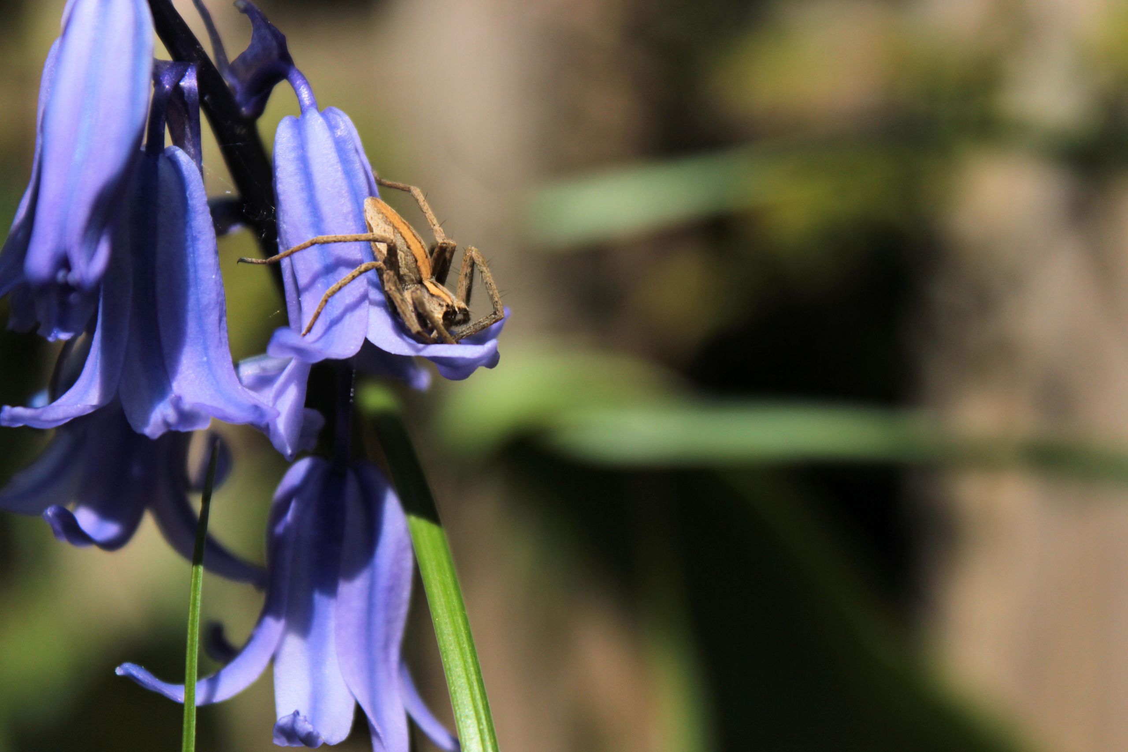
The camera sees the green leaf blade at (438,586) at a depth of 6.9 centimeters.
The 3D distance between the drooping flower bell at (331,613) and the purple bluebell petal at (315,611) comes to 0.1 centimeters.
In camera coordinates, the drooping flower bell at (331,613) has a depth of 7.9 centimeters.
